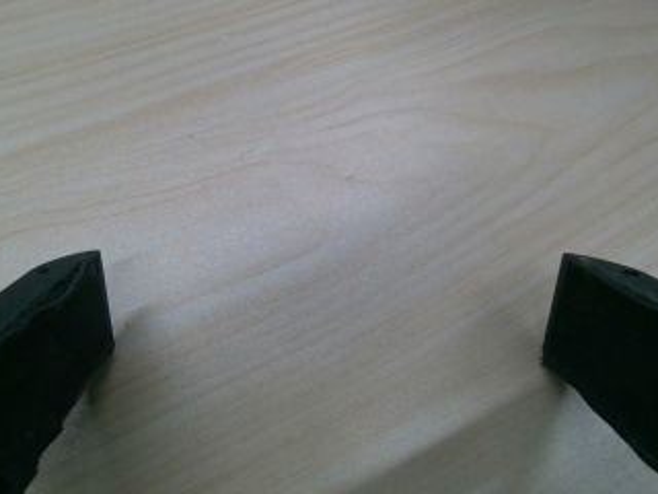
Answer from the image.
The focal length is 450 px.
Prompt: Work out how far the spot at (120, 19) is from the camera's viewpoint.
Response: Approx. 138mm.

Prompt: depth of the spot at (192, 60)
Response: Approx. 132mm.

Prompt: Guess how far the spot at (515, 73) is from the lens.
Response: Approx. 138mm.

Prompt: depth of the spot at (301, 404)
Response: Approx. 92mm.

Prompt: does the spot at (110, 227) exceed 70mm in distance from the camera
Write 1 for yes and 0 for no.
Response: 1

